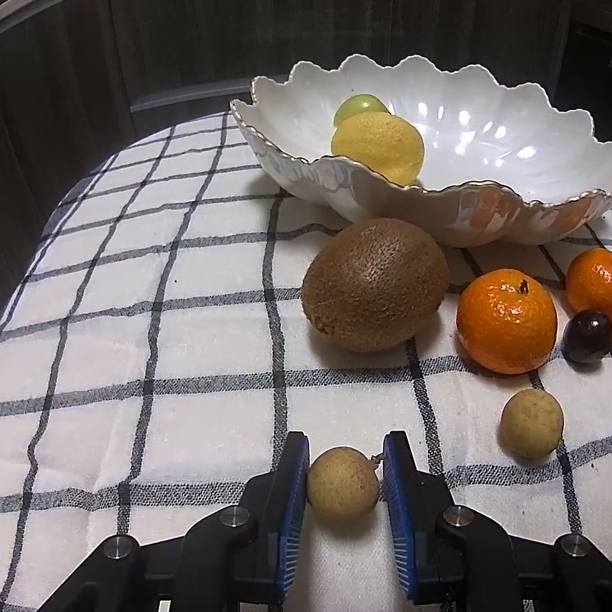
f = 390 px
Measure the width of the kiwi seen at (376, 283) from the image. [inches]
2 inches
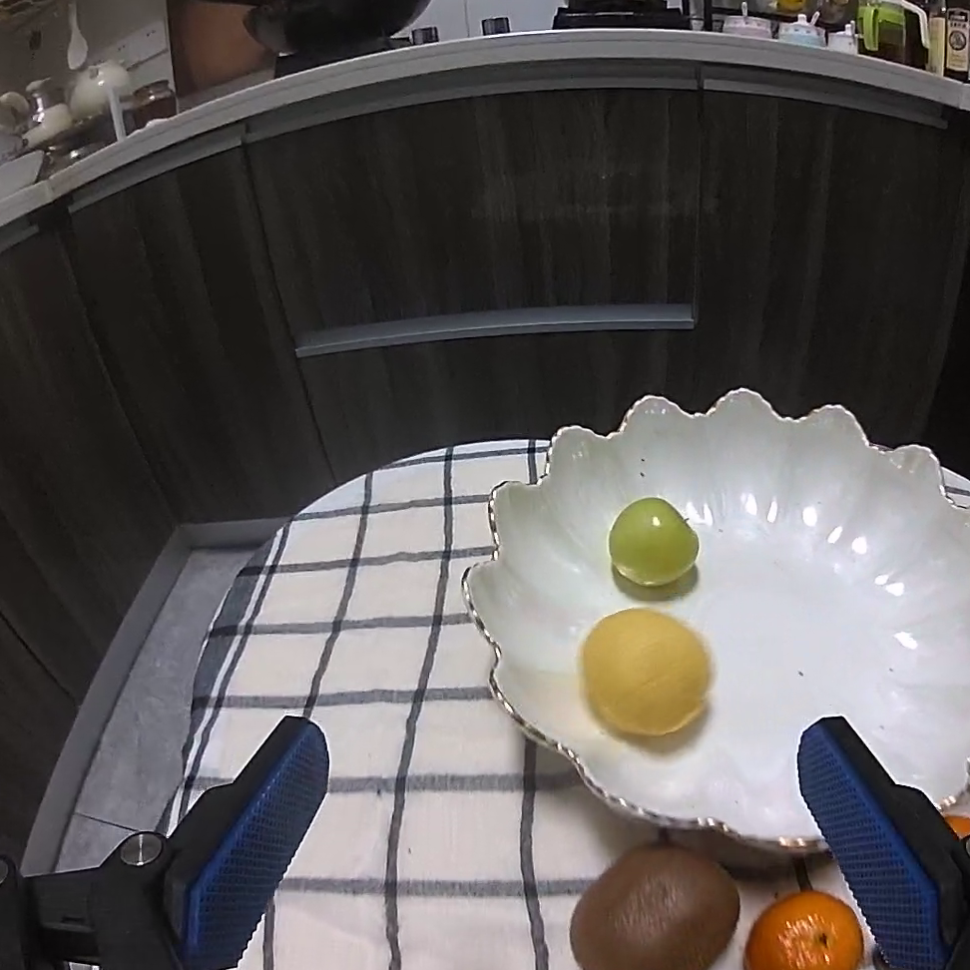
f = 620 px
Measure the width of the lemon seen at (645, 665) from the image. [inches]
2 inches
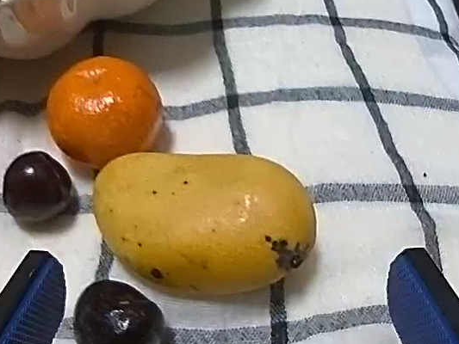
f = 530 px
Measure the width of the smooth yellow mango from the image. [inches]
2 inches
